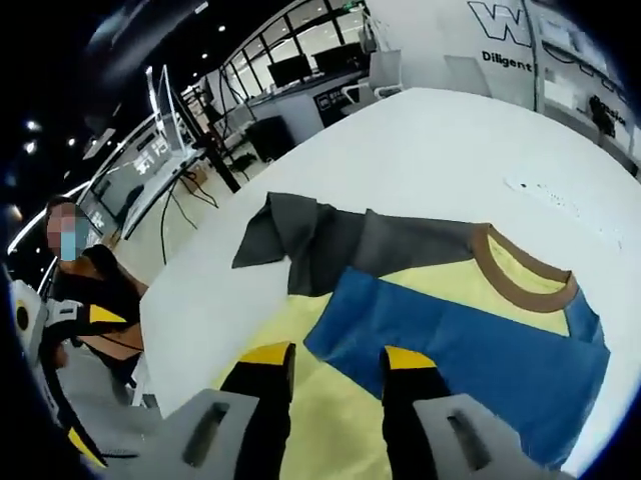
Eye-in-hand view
### How long would a straight line from point (x=310, y=310) to point (x=415, y=93) be? Answer in centimetres. Just the number.
81.9

### How long would a straight line from point (x=408, y=259) to the garment at pixel (x=471, y=330) be? Answer in centimetres. Just the number.
9.3

### How long would a straight line from point (x=377, y=170) to point (x=217, y=352) be? Answer in centimetres. Just the number.
33.8

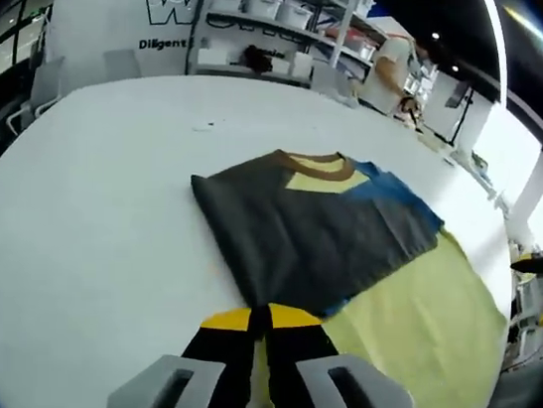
### How long would a straight line from the dark grey panel at pixel (x=307, y=237) to point (x=282, y=48) be? Answer in centimetres. Just the number.
287.7

### How long would a straight line from point (x=86, y=199) to point (x=266, y=129) be? Answer in centimetres. Just the number.
30.0

### How long would a straight line from point (x=416, y=178) to point (x=300, y=248) be? Answer in centimetres. Just the number.
41.8

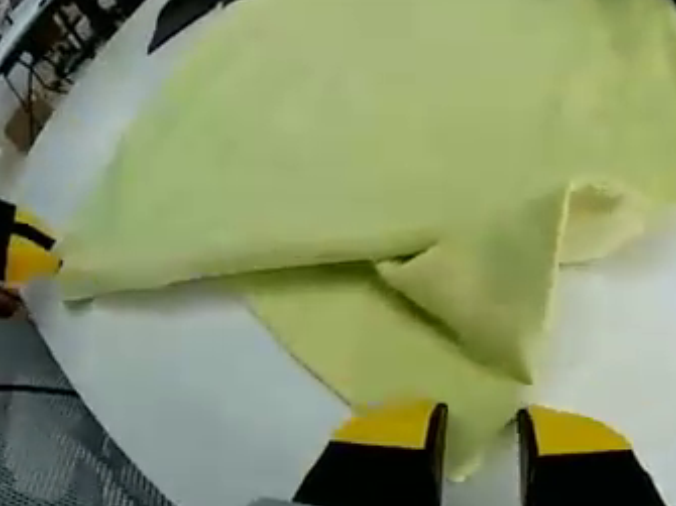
### How long would a straight line from the shirt at pixel (x=410, y=109) to point (x=279, y=297) be? Answer in centimetres. Just the number.
10.0

### How long would a straight line from point (x=311, y=502) to point (x=333, y=180) be? Answer in centimetres. Just the number.
13.5

### How long would a straight line from point (x=220, y=349) to point (x=420, y=99) be? Answer in centimetres. Just the number.
14.1

